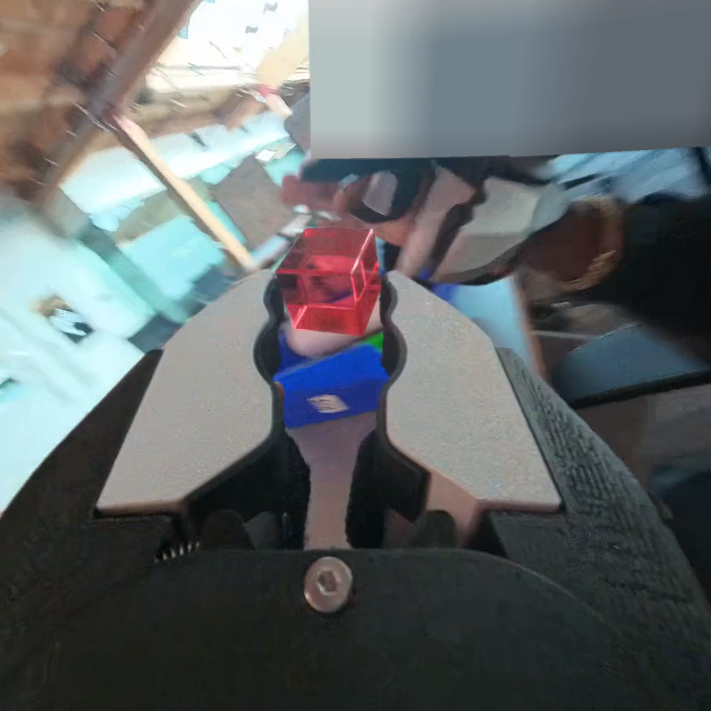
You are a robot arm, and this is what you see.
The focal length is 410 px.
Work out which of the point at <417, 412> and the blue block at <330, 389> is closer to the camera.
The point at <417, 412>.

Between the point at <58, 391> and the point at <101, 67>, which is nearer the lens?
The point at <101, 67>.

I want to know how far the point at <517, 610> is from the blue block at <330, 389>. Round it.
19 inches.

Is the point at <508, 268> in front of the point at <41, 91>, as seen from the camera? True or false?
True.

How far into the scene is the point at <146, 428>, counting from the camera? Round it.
3 inches.

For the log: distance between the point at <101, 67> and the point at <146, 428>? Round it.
220 inches.

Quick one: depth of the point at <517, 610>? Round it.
2 inches.

